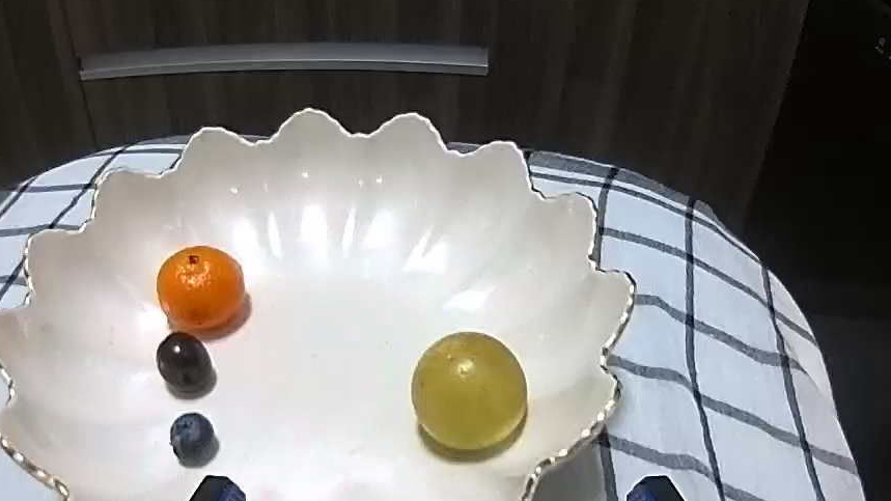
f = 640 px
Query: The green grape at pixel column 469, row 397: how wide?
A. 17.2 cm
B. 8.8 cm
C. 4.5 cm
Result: C. 4.5 cm
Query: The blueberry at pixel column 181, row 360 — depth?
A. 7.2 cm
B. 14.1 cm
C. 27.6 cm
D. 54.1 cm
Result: C. 27.6 cm
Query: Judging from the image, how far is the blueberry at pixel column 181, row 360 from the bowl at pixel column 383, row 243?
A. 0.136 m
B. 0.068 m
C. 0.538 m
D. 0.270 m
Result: A. 0.136 m
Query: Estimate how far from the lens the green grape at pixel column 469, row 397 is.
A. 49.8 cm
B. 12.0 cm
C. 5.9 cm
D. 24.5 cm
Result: D. 24.5 cm
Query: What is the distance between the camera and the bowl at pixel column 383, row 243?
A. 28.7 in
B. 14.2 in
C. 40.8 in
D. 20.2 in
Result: B. 14.2 in
